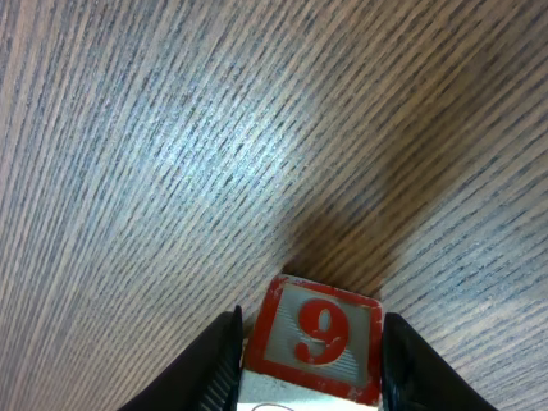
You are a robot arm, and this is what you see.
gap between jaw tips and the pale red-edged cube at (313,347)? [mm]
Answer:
5 millimeters
